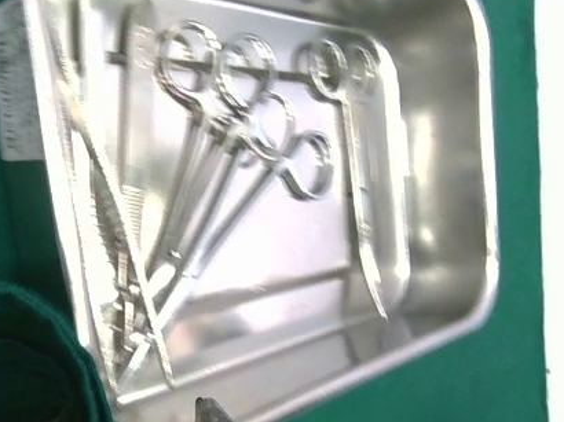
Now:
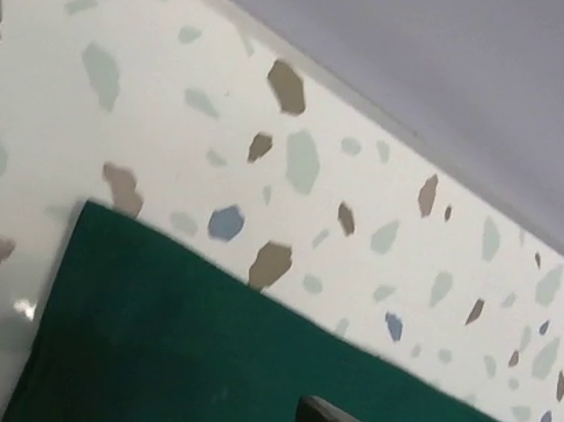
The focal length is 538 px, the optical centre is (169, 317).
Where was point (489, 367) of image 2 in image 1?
out of view
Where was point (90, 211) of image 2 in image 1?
out of view
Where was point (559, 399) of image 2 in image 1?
out of view
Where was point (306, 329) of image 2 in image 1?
out of view
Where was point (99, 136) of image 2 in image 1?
out of view
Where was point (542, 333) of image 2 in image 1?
out of view
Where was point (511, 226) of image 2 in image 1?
out of view
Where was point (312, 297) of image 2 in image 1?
out of view
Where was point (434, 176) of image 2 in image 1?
out of view
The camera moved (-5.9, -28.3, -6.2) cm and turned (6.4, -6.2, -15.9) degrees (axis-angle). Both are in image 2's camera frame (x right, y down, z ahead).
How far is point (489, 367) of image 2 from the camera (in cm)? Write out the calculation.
Same point in image 1: out of view, so can't triangulate
Estimated depth ≈ 28.7 cm
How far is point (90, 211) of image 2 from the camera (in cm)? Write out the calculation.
Same point in image 1: out of view, so can't triangulate
Estimated depth ≈ 16.2 cm
